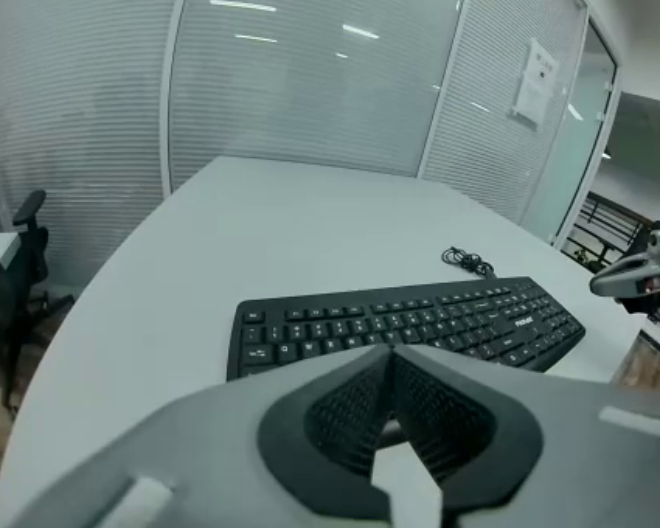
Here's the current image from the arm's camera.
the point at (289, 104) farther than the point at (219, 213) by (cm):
28.9
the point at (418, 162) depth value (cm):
98.0
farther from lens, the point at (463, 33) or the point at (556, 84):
point at (556, 84)
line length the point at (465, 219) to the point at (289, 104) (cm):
75.3
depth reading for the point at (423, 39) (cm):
65.4
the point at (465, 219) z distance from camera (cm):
60.8
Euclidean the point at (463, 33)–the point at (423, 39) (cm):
23.1
